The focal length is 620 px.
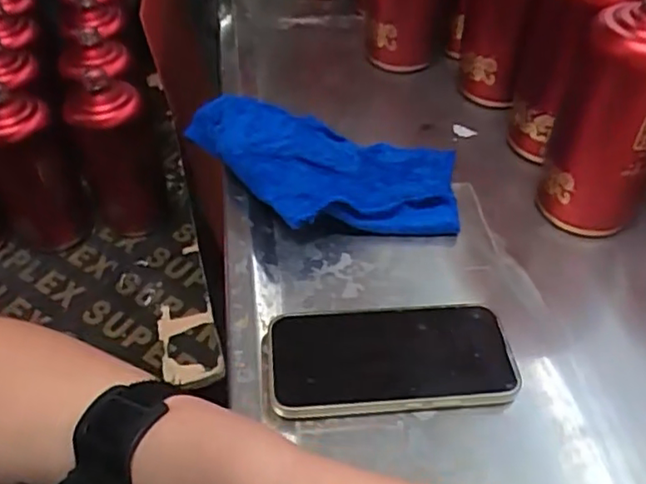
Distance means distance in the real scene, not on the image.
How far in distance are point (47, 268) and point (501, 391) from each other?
0.508 metres

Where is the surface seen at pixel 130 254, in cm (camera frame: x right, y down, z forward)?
(-21.0, 1.4, 68.3)

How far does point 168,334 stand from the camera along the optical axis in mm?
618

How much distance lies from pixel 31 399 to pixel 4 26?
1.744 ft

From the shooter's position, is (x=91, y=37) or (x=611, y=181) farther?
(x=91, y=37)

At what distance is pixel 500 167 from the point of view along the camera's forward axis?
563mm

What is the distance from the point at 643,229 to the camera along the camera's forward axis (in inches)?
19.47

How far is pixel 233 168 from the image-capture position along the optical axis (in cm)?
50.1

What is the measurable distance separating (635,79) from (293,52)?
35.8 centimetres

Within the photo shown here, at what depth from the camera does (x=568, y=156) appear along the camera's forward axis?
1.575 feet

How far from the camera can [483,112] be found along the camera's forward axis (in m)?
0.590

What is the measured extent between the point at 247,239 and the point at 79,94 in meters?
0.252

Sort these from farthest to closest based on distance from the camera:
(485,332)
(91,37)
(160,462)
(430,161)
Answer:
(91,37) > (430,161) > (485,332) > (160,462)

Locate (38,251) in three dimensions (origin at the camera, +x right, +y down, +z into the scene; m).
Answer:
(-0.313, 0.011, 0.691)

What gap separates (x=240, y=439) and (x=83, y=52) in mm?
497

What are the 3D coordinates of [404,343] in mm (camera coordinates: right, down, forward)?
(53, 67, 403)

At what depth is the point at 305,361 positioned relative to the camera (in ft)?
1.283

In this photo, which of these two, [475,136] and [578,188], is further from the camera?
[475,136]

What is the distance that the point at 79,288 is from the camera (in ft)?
2.173

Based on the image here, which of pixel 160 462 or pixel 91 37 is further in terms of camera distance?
pixel 91 37

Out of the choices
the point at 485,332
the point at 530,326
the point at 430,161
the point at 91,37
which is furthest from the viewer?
the point at 91,37

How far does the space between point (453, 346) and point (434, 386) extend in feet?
0.121

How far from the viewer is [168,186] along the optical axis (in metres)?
0.738
